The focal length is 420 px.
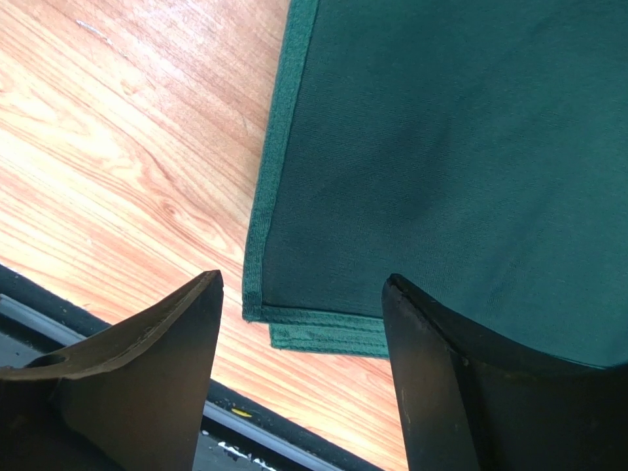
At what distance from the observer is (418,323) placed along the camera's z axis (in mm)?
102

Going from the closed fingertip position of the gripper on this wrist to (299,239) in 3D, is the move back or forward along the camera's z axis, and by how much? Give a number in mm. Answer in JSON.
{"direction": "forward", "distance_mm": 25}

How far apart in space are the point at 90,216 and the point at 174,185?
4.1cm

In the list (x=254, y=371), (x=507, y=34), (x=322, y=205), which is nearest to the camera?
(x=507, y=34)

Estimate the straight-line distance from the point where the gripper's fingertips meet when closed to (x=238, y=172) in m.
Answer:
0.049

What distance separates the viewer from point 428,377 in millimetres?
95

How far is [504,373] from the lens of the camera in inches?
2.42

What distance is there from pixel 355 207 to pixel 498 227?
0.187 ft

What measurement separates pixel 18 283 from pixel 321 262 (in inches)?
5.74

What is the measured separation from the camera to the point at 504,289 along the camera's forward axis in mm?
181

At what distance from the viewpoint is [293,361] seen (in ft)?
0.685

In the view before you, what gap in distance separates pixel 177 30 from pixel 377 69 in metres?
0.068

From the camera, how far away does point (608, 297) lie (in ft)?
0.599

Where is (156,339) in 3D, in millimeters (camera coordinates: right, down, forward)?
(-33, 22, 88)

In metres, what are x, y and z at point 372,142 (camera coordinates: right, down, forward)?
(0.021, -0.034, 0.154)

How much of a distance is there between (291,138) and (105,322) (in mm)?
130

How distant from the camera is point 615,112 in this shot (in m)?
0.145

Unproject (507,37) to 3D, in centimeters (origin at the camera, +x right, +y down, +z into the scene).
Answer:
(6.2, -6.3, 13.6)

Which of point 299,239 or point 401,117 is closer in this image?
point 401,117

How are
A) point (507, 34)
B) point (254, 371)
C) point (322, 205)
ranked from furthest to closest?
1. point (254, 371)
2. point (322, 205)
3. point (507, 34)

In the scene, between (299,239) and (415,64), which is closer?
(415,64)

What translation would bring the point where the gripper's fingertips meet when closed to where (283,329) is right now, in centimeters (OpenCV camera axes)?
(-0.9, 2.7, 4.8)

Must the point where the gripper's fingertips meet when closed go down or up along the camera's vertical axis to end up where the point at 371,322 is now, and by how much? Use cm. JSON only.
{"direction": "down", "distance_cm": 2.3}

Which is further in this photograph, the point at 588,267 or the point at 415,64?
the point at 588,267

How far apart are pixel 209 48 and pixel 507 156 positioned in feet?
0.366

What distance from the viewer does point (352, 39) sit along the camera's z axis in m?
0.138

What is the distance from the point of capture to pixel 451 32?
136mm
